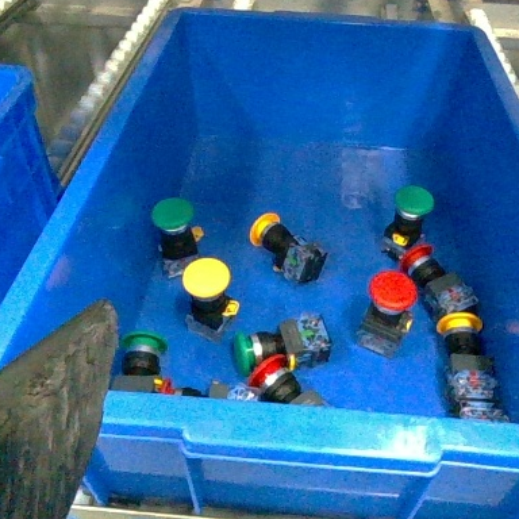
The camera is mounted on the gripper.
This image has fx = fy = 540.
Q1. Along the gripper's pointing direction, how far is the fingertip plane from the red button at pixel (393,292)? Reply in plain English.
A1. Close to 268 millimeters.

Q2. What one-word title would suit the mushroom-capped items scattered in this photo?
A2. Buttons

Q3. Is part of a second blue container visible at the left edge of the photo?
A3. Yes, it is

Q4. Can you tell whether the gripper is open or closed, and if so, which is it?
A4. Can't tell; only one finger shows

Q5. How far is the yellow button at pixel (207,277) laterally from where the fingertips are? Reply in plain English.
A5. Just about 73 millimeters left.

